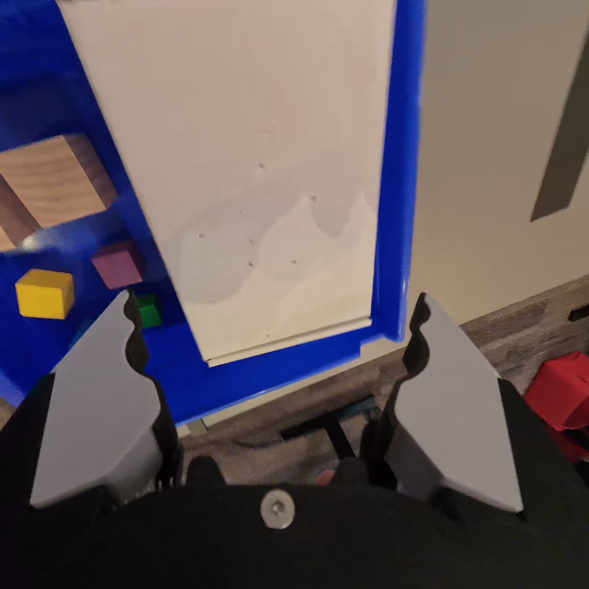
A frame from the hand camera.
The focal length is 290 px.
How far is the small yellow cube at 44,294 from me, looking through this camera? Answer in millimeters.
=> Approximately 190 mm.
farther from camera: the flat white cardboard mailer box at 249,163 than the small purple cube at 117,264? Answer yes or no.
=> no
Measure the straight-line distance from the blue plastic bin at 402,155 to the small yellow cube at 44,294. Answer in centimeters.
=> Best guess: 24.2 cm.
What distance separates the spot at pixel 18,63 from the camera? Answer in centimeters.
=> Its depth is about 13.5 cm.
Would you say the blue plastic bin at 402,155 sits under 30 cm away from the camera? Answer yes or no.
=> yes
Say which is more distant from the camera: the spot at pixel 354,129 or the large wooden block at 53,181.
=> That's the large wooden block at 53,181.
